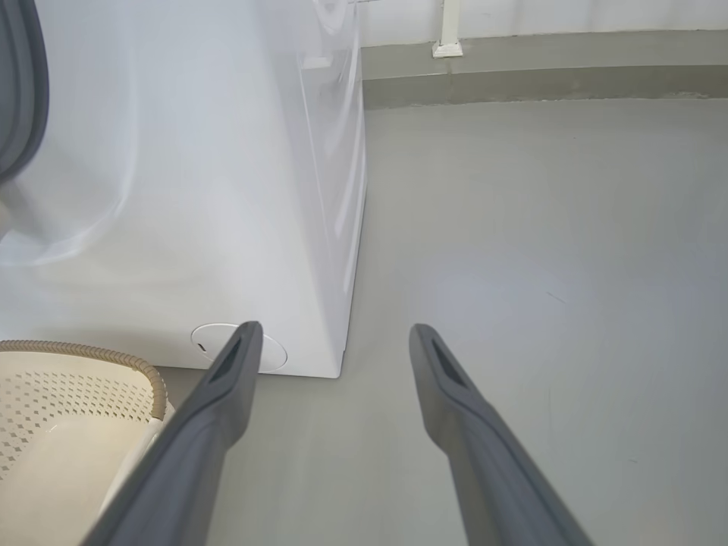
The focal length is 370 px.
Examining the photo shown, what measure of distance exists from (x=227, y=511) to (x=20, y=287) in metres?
0.319

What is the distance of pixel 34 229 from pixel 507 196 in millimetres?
655

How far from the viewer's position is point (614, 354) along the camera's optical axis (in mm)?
454

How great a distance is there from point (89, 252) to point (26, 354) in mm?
182

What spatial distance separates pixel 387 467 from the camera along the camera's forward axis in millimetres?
387

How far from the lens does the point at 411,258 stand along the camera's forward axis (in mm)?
577

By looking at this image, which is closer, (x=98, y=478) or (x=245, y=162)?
(x=245, y=162)

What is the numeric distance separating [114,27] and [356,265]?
429 mm

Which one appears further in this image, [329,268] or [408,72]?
[408,72]

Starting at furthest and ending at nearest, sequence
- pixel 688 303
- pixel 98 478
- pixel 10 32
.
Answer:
pixel 688 303 > pixel 98 478 > pixel 10 32

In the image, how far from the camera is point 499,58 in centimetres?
86.3

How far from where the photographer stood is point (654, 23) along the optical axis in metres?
0.901

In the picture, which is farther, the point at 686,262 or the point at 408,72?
the point at 408,72

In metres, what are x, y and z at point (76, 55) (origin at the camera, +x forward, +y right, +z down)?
(0.190, -0.165, -0.126)

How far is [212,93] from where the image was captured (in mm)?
186

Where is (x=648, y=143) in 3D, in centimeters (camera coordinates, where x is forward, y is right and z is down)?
(72.2, 52.9, -24.1)

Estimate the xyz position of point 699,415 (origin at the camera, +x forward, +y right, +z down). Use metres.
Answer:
(0.401, 0.347, 0.147)

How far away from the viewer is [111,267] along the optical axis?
0.993 ft

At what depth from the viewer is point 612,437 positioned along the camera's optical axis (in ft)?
1.293

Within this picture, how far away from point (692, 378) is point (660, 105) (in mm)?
655

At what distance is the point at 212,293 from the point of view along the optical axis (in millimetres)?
324

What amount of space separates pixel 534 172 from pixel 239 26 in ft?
2.122

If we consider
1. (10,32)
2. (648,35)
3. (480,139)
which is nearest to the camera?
(10,32)
